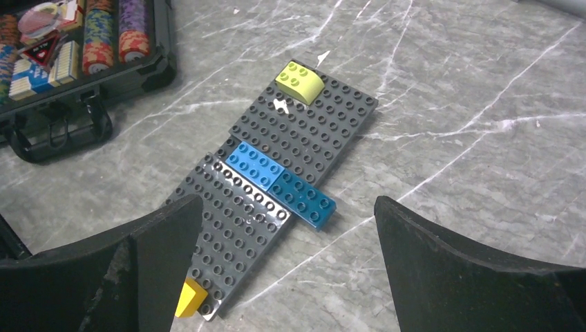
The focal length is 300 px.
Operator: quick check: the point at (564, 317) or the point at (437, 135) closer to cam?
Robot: The point at (564, 317)
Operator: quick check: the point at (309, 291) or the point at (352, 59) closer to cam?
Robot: The point at (309, 291)
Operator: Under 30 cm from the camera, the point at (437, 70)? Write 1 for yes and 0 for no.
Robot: 0
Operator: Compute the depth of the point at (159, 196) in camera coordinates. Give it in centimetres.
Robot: 36.3 cm
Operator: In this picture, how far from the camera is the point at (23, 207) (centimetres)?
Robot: 39.2 cm
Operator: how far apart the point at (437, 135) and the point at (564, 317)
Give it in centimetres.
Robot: 31.2 cm
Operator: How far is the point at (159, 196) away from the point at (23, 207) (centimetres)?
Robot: 19.8 cm
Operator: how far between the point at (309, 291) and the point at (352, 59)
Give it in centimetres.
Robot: 28.8 cm
